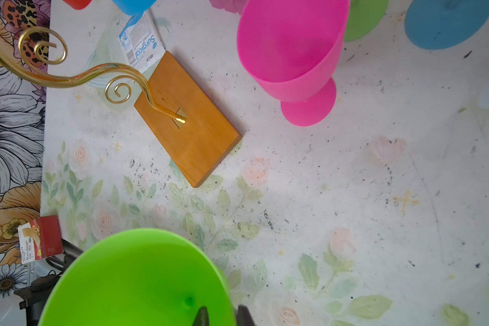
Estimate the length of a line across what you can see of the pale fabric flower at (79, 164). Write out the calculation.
Actual size ≈ 9.8 cm
Opposite edges: (79, 139), (79, 179)
Size in the image = 179 - 139 = 40 px
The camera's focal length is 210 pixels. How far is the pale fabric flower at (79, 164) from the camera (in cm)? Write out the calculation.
Distance from the camera = focal length * actual size / size in the image = 210 * 9.8 / 40 = 51.5 cm
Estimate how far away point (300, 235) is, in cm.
32.7
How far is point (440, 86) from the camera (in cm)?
24.8
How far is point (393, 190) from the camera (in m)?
0.274
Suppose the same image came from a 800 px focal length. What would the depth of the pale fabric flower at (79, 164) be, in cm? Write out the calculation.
Distance from the camera = focal length * actual size / size in the image = 800 * 9.8 / 40 = 196.0 cm
